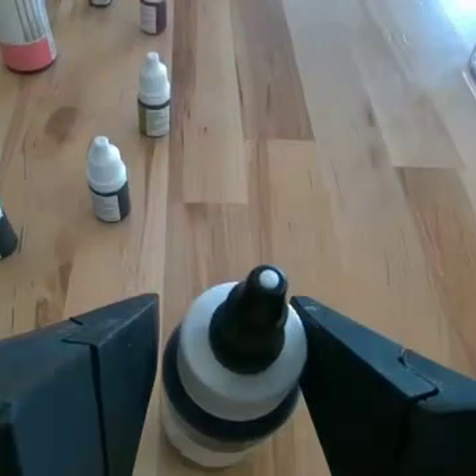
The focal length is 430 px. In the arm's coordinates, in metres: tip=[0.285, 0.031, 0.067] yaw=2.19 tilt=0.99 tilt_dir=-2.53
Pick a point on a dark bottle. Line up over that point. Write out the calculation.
Dark bottle: pixel (237, 351)
Where the gripper would land: (215, 398)
Error right in the picture ≈ -0.001 m
Error up in the picture ≈ -0.019 m (measured parallel to the ground, though from here the point appears above the landing spot)
Picture right, in the arm's axes = (cos(yaw), sin(yaw)) = (cos(2.19), sin(2.19)) = (-0.580, 0.814)
Picture up, in the arm's axes = (-sin(yaw), cos(yaw)) = (-0.814, -0.580)
Move = error right · picture right + error up · picture up = -0.001 · (-0.580, 0.814) + (-0.019) · (-0.814, -0.580) = (0.016, 0.010) m
New position = tip + move = (0.285, 0.031) + (0.016, 0.010) = (0.301, 0.041) m
Distance to move = √(0.016² + 0.010²) = 0.019 m
Lined up before moving (within 0.02 m)? 0.019 < 0.02, so yes
